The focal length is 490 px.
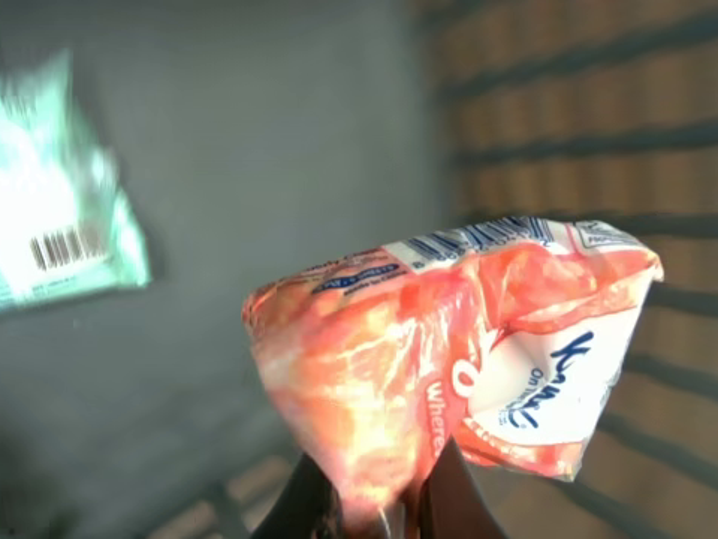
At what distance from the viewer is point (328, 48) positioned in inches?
7.95

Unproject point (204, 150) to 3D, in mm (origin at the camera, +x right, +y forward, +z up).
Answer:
(-59, 189, 45)

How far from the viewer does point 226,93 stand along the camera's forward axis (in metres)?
0.188

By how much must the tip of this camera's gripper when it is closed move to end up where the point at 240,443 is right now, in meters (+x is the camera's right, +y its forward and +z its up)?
(-0.057, 0.121, -0.043)

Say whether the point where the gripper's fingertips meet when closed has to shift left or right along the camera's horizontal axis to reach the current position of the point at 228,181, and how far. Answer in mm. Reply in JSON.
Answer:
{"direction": "left", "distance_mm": 56}

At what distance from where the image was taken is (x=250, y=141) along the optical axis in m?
0.196

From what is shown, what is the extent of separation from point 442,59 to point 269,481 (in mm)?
207

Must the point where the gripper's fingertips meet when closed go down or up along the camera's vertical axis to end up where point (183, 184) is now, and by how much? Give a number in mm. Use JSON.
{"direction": "up", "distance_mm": 66}

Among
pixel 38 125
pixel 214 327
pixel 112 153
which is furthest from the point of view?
pixel 214 327

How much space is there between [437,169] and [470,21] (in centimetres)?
6.7

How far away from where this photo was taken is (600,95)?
186 mm

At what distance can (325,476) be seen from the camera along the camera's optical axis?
2.52 inches

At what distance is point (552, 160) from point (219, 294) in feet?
0.505

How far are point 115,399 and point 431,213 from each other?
0.523ft

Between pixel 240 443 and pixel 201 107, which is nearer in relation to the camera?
pixel 201 107

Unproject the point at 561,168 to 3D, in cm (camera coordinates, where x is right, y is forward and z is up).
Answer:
(8.9, 20.7, 4.4)

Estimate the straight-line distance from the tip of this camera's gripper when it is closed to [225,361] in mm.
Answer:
129

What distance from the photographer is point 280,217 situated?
20.8 centimetres

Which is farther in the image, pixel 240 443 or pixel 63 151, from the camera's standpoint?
pixel 240 443

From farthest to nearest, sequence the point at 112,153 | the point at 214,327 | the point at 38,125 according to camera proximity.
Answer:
the point at 214,327, the point at 112,153, the point at 38,125

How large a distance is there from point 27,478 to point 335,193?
161mm

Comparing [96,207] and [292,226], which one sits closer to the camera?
[96,207]

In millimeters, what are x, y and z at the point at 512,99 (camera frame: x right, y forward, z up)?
(69, 214, 76)

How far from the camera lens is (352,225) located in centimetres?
22.4

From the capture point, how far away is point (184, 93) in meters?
0.181

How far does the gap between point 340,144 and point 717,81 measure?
14.1 cm

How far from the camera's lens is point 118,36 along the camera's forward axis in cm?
16.8
